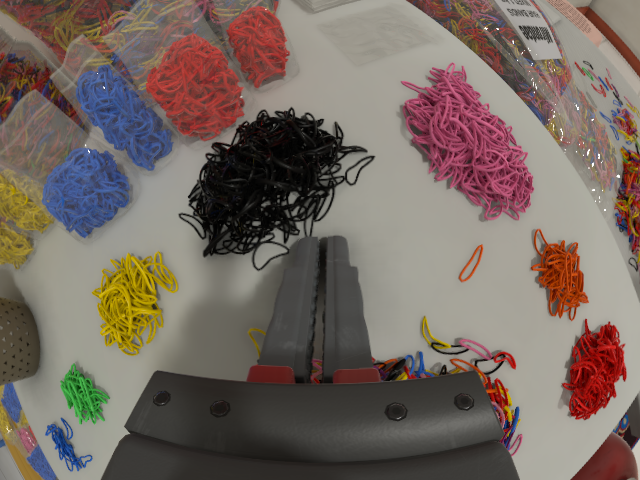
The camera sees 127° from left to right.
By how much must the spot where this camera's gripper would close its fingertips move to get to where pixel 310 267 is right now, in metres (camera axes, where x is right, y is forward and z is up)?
(-0.006, -0.037, -0.007)

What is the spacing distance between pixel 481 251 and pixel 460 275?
0.073 feet

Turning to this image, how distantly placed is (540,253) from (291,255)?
172mm

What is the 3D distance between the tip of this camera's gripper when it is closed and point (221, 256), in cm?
6.5

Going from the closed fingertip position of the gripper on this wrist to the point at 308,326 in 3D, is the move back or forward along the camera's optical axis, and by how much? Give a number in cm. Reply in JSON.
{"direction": "back", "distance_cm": 7.5}

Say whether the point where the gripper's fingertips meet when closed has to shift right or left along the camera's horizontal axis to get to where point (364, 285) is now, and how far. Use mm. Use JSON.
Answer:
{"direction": "right", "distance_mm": 24}

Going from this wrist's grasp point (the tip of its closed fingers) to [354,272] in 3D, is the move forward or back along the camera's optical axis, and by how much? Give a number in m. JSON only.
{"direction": "back", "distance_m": 0.044}

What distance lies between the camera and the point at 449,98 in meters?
0.164

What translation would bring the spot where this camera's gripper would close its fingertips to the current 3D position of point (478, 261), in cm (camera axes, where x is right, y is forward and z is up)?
(9.9, -0.4, -0.8)

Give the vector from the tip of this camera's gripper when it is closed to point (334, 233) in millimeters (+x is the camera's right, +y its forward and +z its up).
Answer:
(7, 7, 9)

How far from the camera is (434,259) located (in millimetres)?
168

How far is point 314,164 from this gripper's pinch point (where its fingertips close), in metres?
0.051

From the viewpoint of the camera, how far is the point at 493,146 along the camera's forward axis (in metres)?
0.161

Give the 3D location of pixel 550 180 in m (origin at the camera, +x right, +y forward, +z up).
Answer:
(0.182, 0.174, 0.047)

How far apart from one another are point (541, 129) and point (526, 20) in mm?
132

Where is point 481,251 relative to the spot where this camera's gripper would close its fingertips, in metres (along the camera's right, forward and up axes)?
(0.102, -0.003, -0.002)

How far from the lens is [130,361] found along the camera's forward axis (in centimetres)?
16.4

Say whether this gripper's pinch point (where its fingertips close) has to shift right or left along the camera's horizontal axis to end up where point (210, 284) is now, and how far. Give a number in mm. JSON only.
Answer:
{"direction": "left", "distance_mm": 71}
